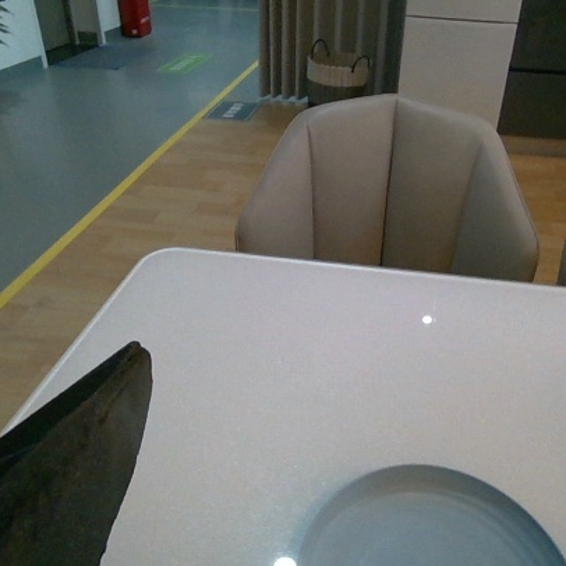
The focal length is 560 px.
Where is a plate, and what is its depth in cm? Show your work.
Location: (411, 519)
Edge pixels: (314, 519), (534, 519)
Size in the image = 534 - 314 = 220 px
True size ≈ 17.7 cm
Depth = focal length * true size / size in the image = 560 * 17.7 / 220 = 45.1 cm
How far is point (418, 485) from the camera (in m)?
0.469
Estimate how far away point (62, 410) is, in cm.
7.8
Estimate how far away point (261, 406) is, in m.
0.575
